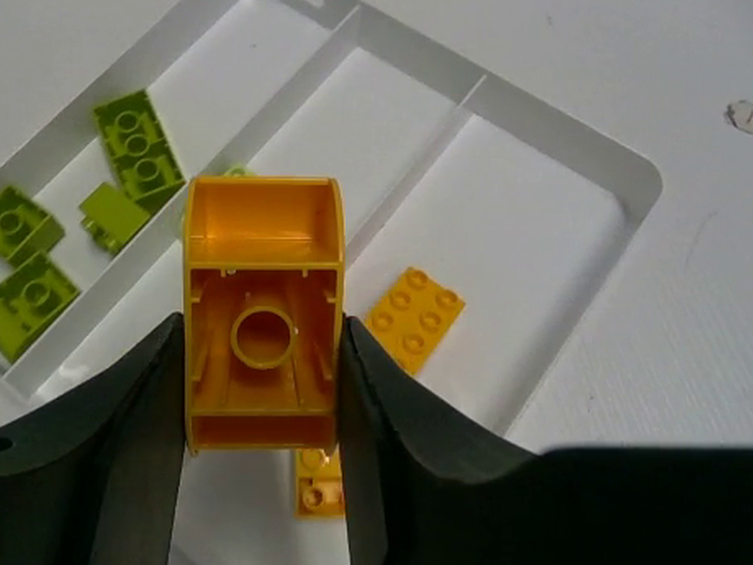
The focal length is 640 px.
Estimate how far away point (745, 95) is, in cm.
35.4
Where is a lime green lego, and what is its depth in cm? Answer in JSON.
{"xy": [25, 303], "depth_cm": 30.0}
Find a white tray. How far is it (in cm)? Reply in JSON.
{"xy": [465, 176], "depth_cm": 34.0}
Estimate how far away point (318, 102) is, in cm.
36.1
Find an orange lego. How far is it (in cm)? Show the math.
Position in the image: (262, 235)
Edges: (263, 177), (263, 447)
Size in the image = 447 − 177 = 270 px
Real size ≈ 5.8 cm
Distance = focal length × real size ÷ size in the image = 640 × 5.8 ÷ 270 = 13.7 cm
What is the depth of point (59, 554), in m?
0.062
